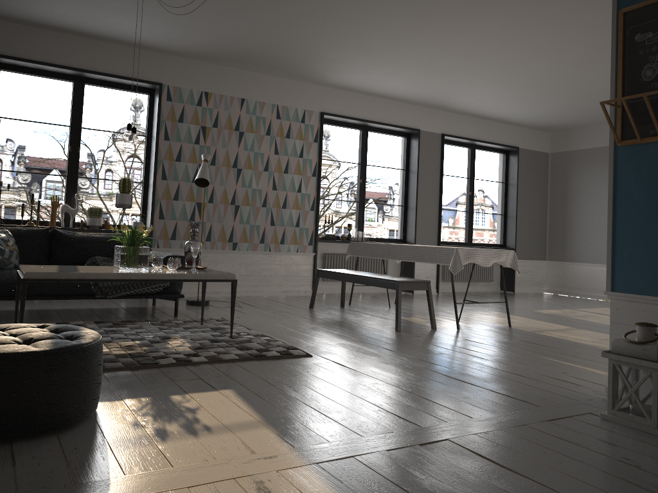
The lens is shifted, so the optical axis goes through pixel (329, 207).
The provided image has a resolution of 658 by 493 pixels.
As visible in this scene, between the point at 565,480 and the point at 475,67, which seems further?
the point at 475,67

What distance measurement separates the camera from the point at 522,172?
33.9 ft

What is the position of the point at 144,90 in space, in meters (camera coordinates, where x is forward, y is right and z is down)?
(7.11, -2.31, -1.46)

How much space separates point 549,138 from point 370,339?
753 centimetres

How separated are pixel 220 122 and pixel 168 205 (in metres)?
1.29

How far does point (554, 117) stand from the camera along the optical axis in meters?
9.46

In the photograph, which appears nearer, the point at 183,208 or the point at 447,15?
the point at 447,15

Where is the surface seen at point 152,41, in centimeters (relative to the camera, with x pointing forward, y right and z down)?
(659, -205, -193)

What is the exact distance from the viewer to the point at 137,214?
36.8m

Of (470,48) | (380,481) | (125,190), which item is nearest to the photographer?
(380,481)

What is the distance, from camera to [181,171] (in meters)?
7.13

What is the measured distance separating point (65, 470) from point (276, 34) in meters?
5.10

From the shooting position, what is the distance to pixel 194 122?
7.23 metres

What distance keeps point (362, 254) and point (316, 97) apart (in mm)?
2608

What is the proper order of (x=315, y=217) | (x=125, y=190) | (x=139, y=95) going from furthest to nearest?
(x=139, y=95), (x=315, y=217), (x=125, y=190)

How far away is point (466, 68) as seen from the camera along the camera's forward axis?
23.1ft

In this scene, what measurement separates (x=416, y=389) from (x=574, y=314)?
480 cm

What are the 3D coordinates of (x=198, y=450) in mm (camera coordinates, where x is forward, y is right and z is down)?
(2118, -487, 907)

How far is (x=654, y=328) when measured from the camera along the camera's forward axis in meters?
2.72

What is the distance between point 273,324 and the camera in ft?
17.1

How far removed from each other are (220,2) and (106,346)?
3311mm

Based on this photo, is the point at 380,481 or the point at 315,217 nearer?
the point at 380,481

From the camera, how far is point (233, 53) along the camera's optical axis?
6.90 m
